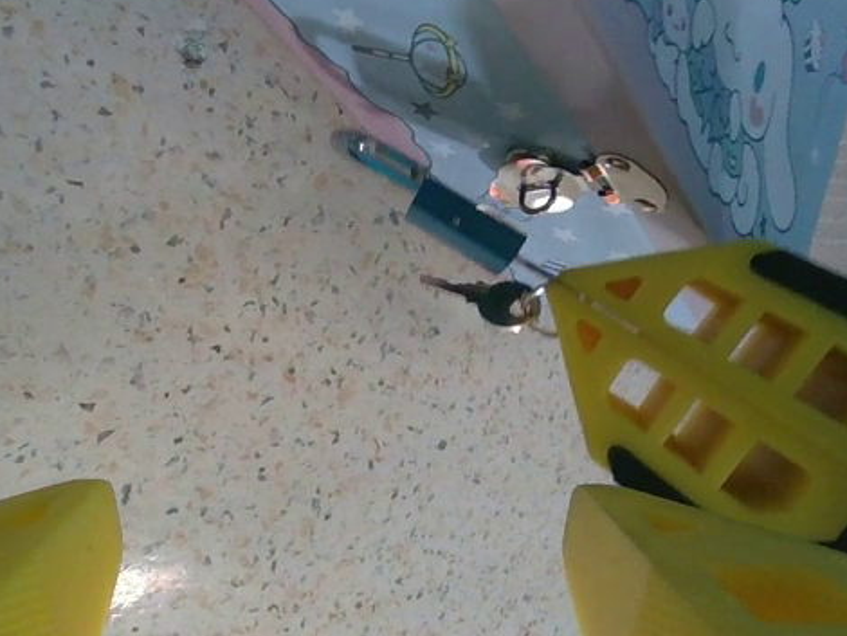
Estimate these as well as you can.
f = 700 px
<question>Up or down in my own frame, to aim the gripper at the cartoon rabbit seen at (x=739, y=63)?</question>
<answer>up</answer>
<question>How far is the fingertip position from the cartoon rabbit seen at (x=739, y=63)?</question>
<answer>5.3 inches</answer>
